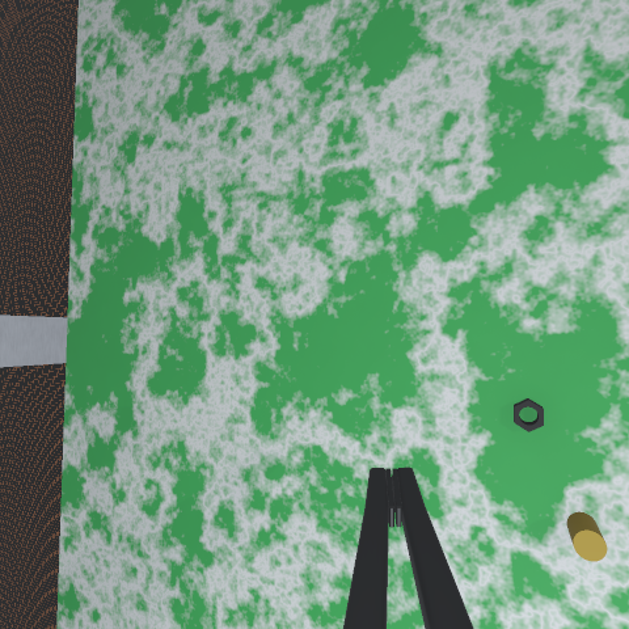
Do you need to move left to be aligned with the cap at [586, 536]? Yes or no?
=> No.
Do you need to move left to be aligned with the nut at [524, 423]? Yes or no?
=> No.
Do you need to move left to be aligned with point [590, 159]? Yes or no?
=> No.
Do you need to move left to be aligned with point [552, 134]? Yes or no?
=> No.
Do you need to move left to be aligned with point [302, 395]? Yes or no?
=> Yes.
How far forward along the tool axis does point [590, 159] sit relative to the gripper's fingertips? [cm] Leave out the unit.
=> 13.8
